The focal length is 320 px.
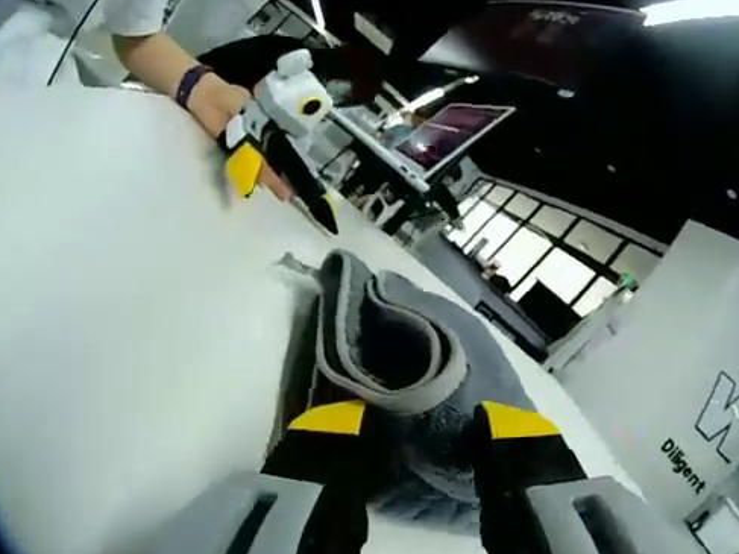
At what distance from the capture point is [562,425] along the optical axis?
0.477 meters

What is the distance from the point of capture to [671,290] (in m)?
1.728

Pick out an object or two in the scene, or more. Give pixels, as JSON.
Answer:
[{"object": "towel", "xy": [407, 365]}]

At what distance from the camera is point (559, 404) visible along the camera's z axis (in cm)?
63.0

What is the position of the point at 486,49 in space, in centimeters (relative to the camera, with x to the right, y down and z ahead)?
(27.4, -57.1, 61.8)

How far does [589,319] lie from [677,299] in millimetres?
822

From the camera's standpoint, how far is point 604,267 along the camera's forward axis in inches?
120.53

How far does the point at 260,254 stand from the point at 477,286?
83.34 inches

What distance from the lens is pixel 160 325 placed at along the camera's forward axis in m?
0.111

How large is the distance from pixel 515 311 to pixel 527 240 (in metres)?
2.843

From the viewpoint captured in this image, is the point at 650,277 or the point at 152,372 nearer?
the point at 152,372

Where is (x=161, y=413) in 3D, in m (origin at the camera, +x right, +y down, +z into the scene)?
(-0.071, 0.046, 0.085)

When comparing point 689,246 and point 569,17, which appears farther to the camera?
point 689,246

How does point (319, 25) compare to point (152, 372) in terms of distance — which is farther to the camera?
point (319, 25)

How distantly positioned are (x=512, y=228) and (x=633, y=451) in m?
4.127

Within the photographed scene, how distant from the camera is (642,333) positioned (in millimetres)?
1826

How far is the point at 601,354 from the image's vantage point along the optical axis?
204.6 centimetres

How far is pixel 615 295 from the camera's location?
201.1 cm
